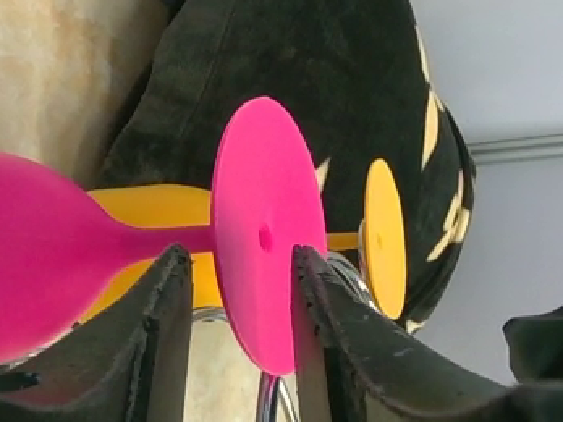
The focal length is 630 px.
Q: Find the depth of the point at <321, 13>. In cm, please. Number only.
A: 45.3
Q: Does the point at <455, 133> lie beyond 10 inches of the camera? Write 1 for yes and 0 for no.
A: 1
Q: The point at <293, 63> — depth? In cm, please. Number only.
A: 44.9
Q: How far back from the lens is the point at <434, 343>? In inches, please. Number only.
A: 40.8
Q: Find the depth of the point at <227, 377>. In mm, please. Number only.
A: 654
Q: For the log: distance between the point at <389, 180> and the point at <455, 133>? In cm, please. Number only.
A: 45.6
